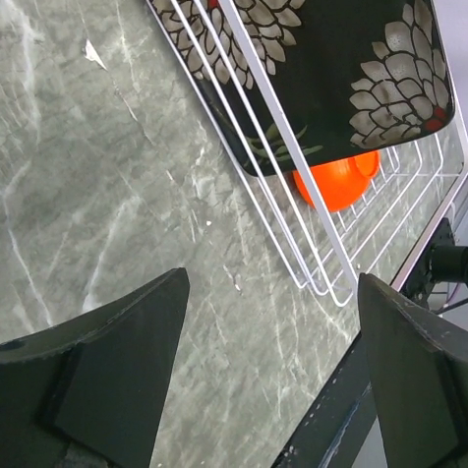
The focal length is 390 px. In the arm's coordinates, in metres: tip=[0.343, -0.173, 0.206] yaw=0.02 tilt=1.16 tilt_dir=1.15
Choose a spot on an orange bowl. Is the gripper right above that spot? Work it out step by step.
Orange bowl: at (342, 180)
Going straight down, the gripper lands at: (99, 273)
Offset right in the picture ≈ 0.206 m
Offset up in the picture ≈ 0.096 m
Picture right, in the arm's axes = (cos(yaw), sin(yaw)) = (cos(0.02), sin(0.02)) = (1.000, 0.020)
Picture up, in the arm's axes = (-sin(yaw), cos(yaw)) = (-0.020, 1.000)
Move = offset right × picture right + offset up × picture up = 0.206 × (1.000, 0.020) + 0.096 × (-0.020, 1.000) = (0.204, 0.100) m
Target = tip + move = (0.343, -0.173) + (0.204, 0.100) = (0.547, -0.073) m
Length of the move = √(0.204² + 0.100²) = 0.227 m
Lined up (within 0.02 m)? 0.227 ≥ 0.02, so no
